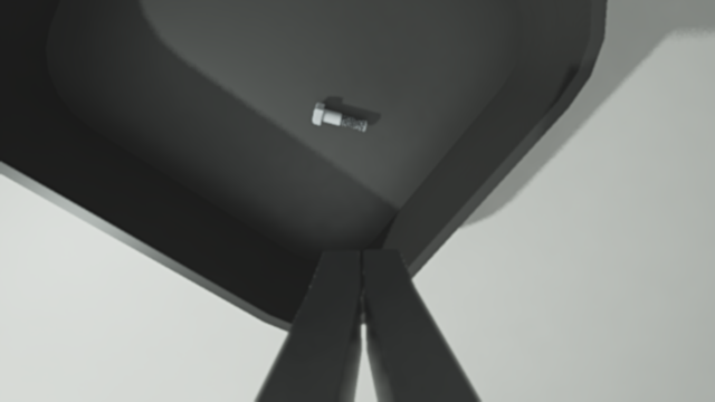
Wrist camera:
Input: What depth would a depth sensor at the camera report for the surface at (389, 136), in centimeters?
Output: Somewhere near 20.6 cm.
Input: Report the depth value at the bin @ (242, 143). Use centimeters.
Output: Maybe 20.8 cm.
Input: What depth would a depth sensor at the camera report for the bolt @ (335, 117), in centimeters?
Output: Somewhere near 19.5 cm.
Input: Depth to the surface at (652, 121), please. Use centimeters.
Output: Approximately 20.5 cm.
